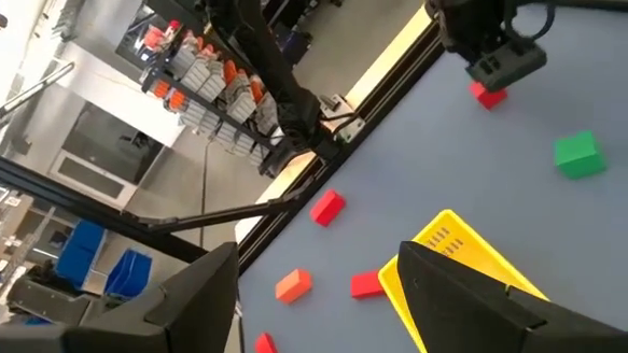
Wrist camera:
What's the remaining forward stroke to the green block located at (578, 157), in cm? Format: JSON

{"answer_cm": 22.1}

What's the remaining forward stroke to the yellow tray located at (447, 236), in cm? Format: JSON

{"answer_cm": 25.5}

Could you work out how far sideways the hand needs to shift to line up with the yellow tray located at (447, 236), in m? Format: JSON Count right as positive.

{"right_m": 0.173}

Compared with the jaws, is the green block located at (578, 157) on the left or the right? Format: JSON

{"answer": "right"}

